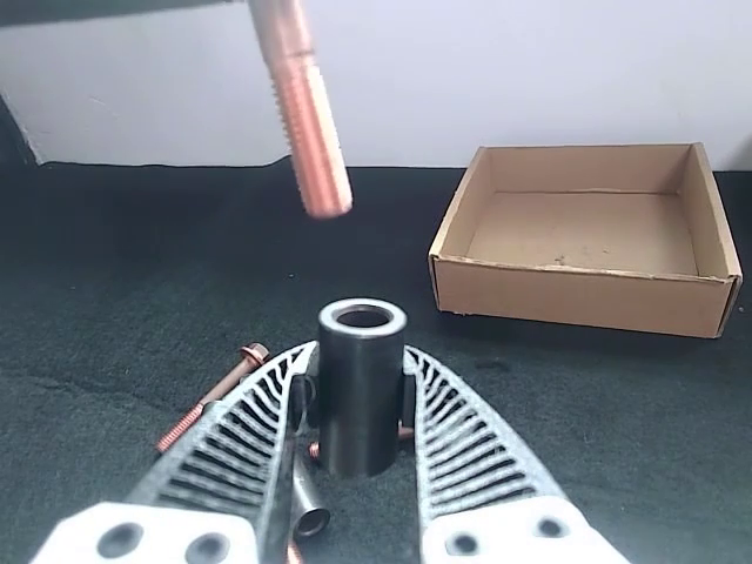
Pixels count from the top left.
Input: Is the breadth of the sleeve at pixel (361, 389) smaller than 0.95 centimetres?
(A) No
(B) Yes
Output: A
Input: Before I go further, how long is the sleeve at pixel (361, 389)?
(A) 4.1 centimetres
(B) 7.6 centimetres
Output: A
Input: How much distance separates the camera from the sleeve at pixel (361, 389)?
(A) 39.0 centimetres
(B) 6.4 centimetres
(C) 21.3 centimetres
(D) 11.7 centimetres
Output: D
